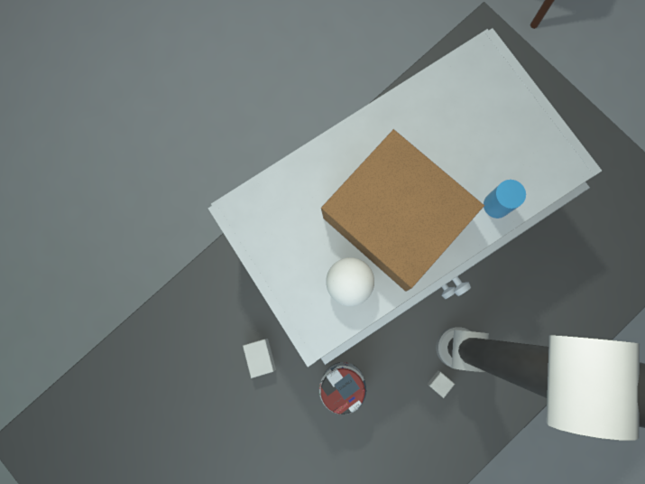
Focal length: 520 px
- Figure out whether the spot at pixel (267, 359) or the ball near (350, 282) is nearer the camera.
- Should be the ball near (350, 282).
- Which is the far one, the spot at pixel (575, 428) or the block near (259, 358)?
- The block near (259, 358), by depth.
- Please tell me the depth of the box near (400, 209) as seen from the camera. (Unit: m)
- Maybe 0.688 metres.
- Camera-wise, the spot at pixel (216, 246) or the cylinder near (504, 199), which is closer?
- Looks like the cylinder near (504, 199).
- How far away does the spot at pixel (375, 297) sit from the point where this was shot, in m?
- I'd say 0.747 metres.
- Tell me how far into the scene the spot at pixel (258, 364) sits, measured from the camera. (Unit: m)
- The spot at pixel (258, 364) sits about 0.930 metres away.
- Along the viewing direction, how far away is the spot at pixel (331, 200), in m?
- Estimated at 0.695 metres.
